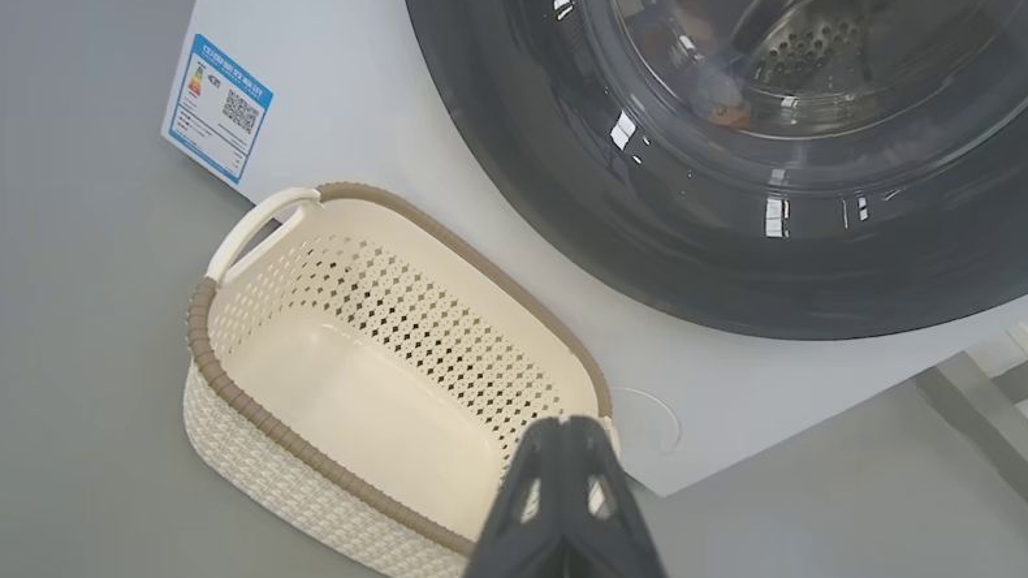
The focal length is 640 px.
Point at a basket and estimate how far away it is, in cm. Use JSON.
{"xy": [383, 359], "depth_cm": 55.3}
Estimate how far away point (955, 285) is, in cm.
38.6
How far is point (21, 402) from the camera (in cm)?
37.8
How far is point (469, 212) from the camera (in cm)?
48.4
